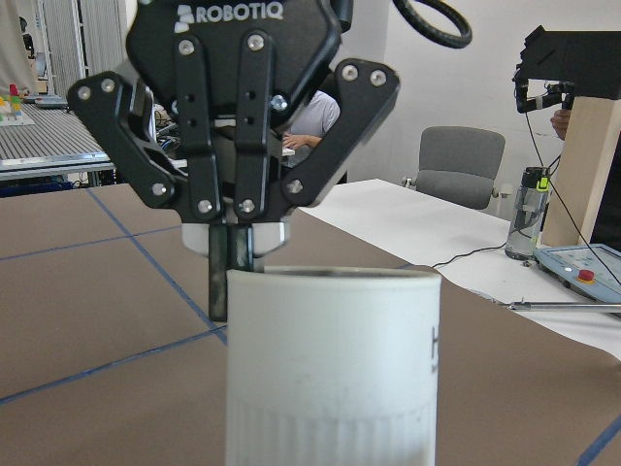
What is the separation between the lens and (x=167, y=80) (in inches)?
7.23

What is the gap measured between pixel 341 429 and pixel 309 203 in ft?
0.276

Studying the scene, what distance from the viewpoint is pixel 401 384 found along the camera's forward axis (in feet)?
0.415

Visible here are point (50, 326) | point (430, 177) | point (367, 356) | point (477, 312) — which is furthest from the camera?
point (430, 177)

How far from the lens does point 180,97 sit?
0.178m

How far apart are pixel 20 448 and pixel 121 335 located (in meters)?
0.188

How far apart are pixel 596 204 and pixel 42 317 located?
126.2 centimetres

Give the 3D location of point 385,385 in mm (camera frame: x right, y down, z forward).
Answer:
(20, 43, 124)

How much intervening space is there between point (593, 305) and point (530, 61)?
678mm

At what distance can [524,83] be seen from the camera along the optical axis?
1.221 meters

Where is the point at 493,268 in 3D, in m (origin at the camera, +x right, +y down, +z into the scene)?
(0.438, 0.089, 1.082)

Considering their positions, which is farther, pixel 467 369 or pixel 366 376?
pixel 467 369

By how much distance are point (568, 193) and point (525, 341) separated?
0.708m

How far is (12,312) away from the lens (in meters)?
0.635

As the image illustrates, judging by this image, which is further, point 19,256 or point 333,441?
point 19,256

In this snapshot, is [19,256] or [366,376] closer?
[366,376]

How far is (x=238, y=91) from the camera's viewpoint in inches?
6.84

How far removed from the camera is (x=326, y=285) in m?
0.121

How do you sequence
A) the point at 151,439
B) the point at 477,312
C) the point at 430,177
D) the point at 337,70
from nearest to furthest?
1. the point at 337,70
2. the point at 151,439
3. the point at 477,312
4. the point at 430,177

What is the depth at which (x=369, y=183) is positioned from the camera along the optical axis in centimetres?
177.1

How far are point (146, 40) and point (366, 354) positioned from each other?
0.503ft

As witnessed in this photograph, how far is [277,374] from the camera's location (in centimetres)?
12.7

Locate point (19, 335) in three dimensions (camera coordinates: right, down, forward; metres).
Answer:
(-0.382, 0.136, 0.585)
